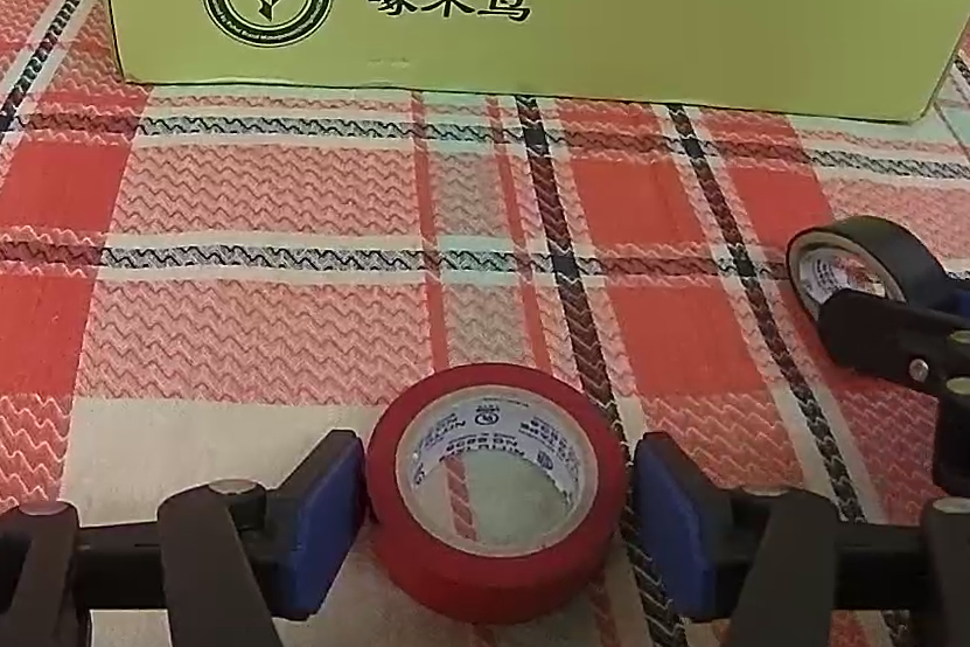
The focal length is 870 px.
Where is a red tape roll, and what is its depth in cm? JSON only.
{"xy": [483, 570], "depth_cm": 13.2}
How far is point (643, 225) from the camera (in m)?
0.23
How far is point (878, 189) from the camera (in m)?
0.26
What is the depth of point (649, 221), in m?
0.23
